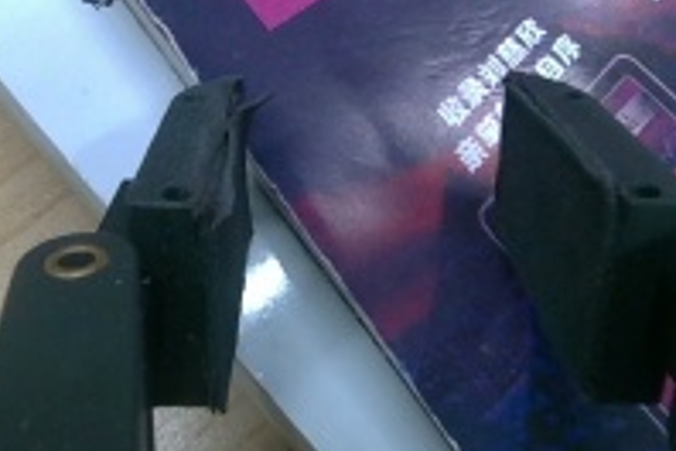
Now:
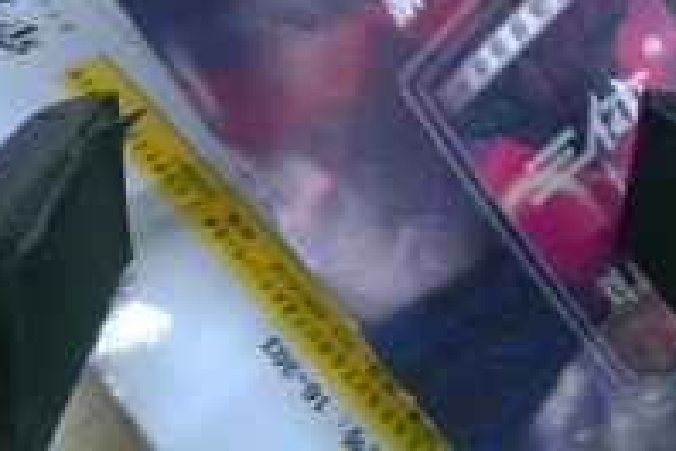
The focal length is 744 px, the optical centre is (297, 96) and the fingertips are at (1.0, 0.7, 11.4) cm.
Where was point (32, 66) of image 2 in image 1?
[118, 15]
